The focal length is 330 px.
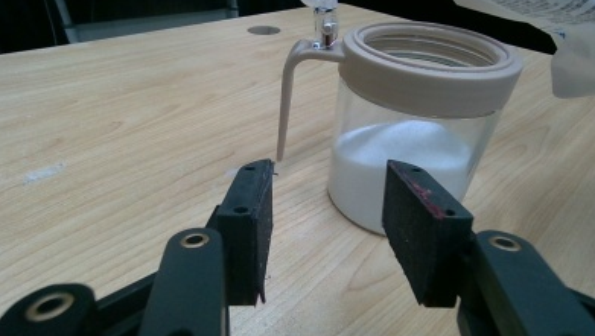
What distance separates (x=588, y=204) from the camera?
0.679 feet

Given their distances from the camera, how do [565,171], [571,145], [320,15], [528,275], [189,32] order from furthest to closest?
[189,32] → [571,145] → [565,171] → [320,15] → [528,275]

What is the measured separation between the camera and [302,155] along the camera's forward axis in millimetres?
239

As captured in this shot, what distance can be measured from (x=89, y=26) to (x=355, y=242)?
1602 millimetres

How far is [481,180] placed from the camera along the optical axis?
0.732 ft

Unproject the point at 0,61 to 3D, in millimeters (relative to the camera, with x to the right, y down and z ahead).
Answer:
(-322, -116, 356)

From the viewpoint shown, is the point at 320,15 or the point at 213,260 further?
the point at 320,15

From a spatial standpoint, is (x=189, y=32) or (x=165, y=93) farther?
(x=189, y=32)

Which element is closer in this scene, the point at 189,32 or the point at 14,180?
the point at 14,180

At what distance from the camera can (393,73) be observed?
12.9 cm

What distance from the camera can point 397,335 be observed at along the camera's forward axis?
0.138m

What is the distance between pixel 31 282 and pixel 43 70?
0.928 ft

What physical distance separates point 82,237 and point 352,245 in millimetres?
142

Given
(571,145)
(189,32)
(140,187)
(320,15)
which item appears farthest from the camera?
(189,32)

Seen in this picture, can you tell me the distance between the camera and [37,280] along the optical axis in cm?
15.2

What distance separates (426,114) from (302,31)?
40.7 cm

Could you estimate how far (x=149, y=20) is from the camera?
4.846 ft

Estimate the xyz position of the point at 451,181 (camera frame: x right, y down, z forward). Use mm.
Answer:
(73, 7, 158)

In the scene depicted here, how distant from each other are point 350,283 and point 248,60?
307 mm

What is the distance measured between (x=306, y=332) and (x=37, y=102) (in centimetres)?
30.5

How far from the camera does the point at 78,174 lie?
0.213 metres

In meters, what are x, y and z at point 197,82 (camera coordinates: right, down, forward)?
(-0.101, -0.086, 0.332)

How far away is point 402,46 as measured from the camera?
17.8cm
